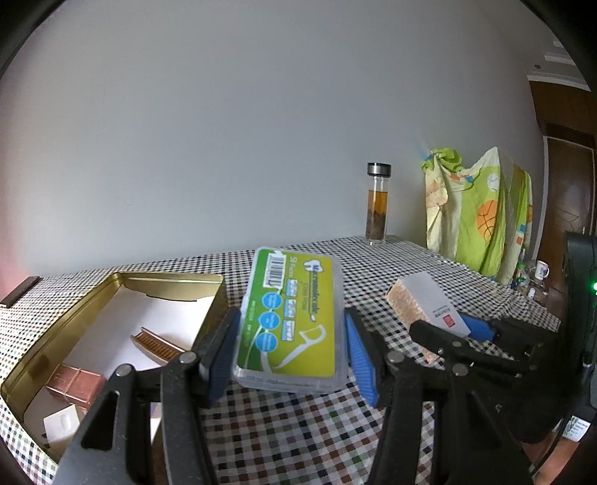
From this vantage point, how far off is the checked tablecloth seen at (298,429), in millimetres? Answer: Somewhere near 142 mm.
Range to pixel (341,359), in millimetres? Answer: Estimated at 93 mm.
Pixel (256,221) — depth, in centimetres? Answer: 52.7 cm.
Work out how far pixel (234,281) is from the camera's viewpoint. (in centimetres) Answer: Roughly 38.2 cm.
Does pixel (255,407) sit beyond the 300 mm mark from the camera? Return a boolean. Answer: False
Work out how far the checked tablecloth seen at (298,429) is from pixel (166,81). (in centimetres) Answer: Approximately 63.1 cm.
